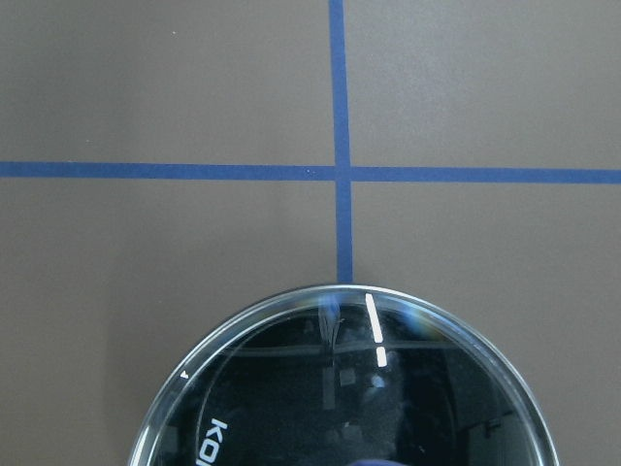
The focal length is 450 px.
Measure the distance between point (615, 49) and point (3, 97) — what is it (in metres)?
0.418

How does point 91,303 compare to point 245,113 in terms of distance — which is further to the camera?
point 245,113

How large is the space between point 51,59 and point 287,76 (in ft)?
0.505

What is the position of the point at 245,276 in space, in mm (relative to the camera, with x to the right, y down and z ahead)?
(-40, 25, 278)

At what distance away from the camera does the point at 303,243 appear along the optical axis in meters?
0.284

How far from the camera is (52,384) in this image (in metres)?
0.261

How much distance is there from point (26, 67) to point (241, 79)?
0.138 meters

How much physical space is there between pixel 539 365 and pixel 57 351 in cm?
29.3

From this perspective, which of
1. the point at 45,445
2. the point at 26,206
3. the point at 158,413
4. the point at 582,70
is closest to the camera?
the point at 158,413

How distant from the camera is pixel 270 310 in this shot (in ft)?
0.717

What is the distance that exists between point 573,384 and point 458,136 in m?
0.174

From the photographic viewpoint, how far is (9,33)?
0.964ft

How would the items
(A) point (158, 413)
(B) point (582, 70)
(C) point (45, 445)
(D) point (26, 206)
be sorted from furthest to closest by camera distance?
(B) point (582, 70) > (D) point (26, 206) > (C) point (45, 445) > (A) point (158, 413)

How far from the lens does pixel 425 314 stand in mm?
220

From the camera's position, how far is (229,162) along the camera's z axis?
28.9cm

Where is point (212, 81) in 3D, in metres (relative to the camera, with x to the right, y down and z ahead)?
(-0.065, -0.102, 0.297)

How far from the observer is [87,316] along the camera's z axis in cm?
26.9

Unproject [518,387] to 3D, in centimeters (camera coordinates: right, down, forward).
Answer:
(9.9, 7.3, 21.5)

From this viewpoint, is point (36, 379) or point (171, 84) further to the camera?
point (171, 84)

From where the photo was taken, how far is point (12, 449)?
0.254 metres

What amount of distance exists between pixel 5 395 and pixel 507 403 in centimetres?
27.5

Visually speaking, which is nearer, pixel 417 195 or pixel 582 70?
pixel 417 195

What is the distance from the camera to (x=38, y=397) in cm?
26.0
